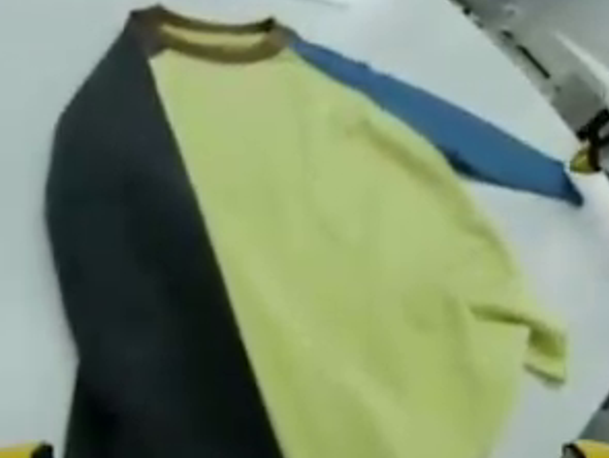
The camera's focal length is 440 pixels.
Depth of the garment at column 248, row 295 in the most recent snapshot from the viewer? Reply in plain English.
210 millimeters.
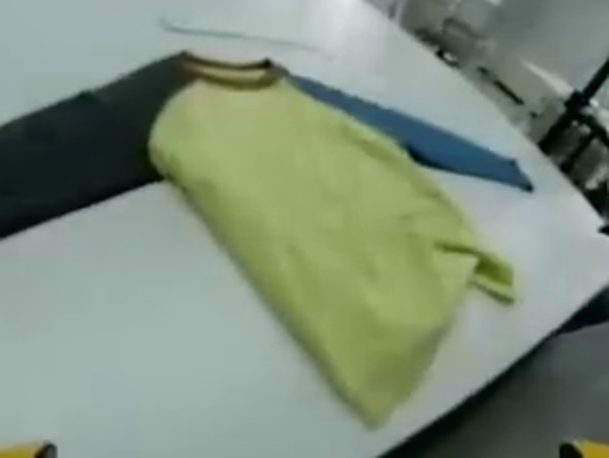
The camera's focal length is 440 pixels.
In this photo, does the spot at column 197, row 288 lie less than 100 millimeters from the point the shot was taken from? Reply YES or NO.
NO
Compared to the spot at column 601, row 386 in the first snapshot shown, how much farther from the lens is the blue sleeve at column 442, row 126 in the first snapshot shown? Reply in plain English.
116 millimeters more distance.
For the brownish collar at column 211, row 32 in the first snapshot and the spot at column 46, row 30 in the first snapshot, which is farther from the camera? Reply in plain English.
The brownish collar at column 211, row 32 in the first snapshot is farther.
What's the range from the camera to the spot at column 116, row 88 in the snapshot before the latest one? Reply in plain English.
Looks like 254 millimeters.
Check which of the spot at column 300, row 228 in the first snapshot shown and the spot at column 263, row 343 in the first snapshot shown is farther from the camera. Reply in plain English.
It would be the spot at column 300, row 228 in the first snapshot shown.
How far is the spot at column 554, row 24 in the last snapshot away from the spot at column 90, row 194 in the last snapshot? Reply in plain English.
About 5225 millimeters apart.
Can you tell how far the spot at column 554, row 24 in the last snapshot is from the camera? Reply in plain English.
About 3942 millimeters.
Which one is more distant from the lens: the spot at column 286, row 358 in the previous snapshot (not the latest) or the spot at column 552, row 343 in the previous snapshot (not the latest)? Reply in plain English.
The spot at column 552, row 343 in the previous snapshot (not the latest) is farther.
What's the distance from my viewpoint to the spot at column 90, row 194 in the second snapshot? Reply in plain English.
Close to 294 millimeters.
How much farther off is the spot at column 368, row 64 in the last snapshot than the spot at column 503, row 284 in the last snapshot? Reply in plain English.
My estimate is 333 millimeters.
